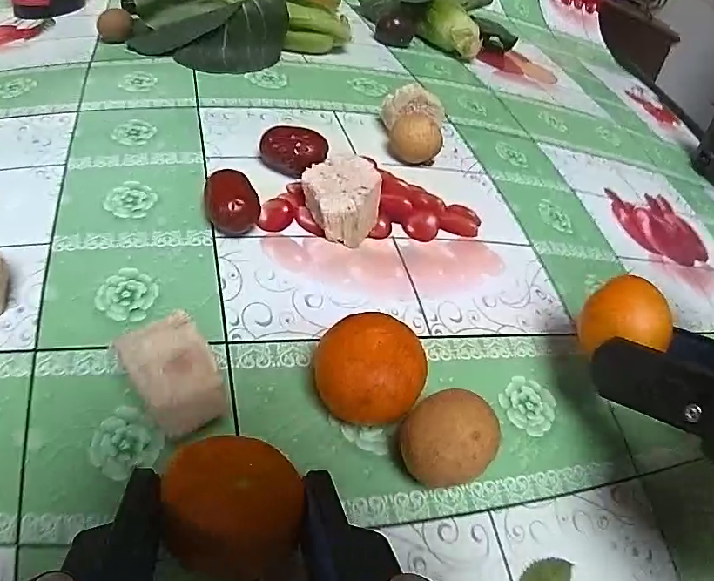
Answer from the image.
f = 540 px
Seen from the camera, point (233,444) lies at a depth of 10.6 cm.
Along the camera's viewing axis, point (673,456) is 17.5 cm out.
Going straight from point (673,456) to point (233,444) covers 16.8 cm.
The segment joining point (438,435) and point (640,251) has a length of 20.0 cm.
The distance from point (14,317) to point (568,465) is 18.3 cm.
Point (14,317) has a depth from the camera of 14.1 cm.
